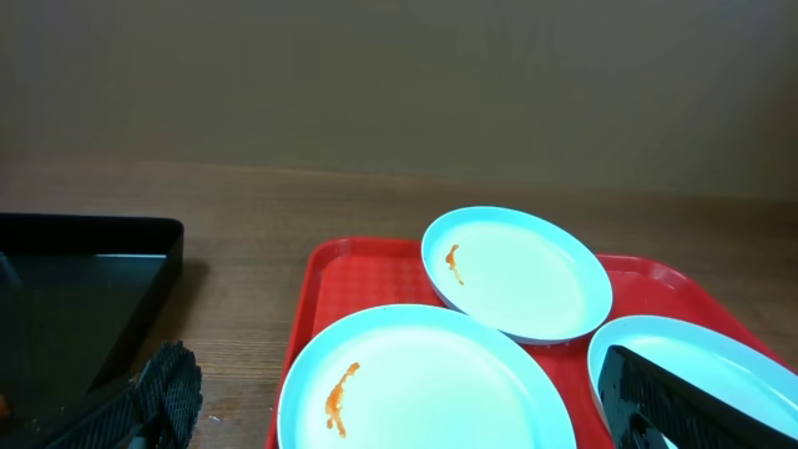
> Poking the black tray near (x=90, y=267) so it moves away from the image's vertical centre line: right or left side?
right
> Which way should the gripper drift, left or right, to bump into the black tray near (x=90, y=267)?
left
